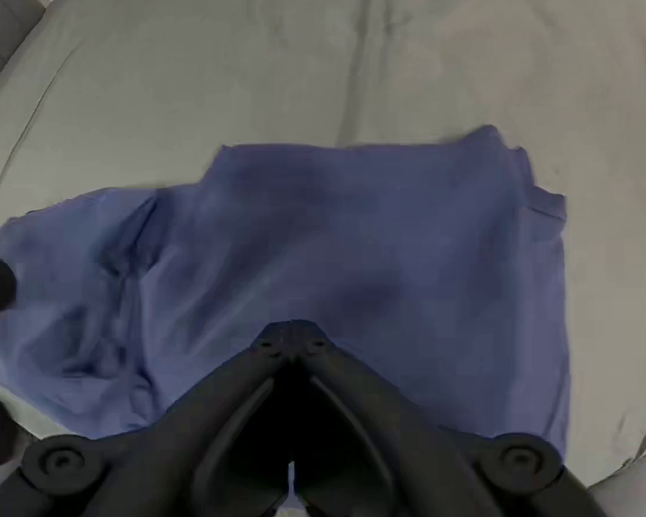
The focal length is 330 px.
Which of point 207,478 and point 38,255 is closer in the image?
point 207,478

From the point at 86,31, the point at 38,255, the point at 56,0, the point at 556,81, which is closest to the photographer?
the point at 556,81

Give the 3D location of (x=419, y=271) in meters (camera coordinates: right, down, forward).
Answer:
(0.046, 0.007, 0.156)

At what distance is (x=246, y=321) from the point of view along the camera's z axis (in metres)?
0.158

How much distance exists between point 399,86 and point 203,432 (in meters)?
0.218

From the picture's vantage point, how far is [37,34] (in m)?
0.520

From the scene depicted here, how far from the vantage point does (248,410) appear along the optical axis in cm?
7.2

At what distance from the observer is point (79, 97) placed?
0.300 metres

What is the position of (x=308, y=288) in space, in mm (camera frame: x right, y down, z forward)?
(-7, 15, 163)

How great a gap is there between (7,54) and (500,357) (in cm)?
128.6

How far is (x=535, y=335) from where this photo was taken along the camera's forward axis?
139mm

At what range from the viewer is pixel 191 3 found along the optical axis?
0.998 feet

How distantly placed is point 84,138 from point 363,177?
293 mm

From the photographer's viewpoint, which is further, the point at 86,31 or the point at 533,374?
the point at 86,31

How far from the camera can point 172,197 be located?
0.192 metres

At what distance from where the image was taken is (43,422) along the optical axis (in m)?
0.184

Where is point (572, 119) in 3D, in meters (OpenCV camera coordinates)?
(0.165, -0.079, 0.165)

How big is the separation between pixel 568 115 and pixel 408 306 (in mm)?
163

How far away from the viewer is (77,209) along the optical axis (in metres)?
0.202

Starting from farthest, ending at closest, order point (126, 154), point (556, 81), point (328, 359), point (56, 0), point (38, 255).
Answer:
point (56, 0), point (126, 154), point (38, 255), point (556, 81), point (328, 359)

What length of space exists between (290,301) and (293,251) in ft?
0.085

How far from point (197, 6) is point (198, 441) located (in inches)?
16.89

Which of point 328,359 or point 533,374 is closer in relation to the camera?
point 328,359
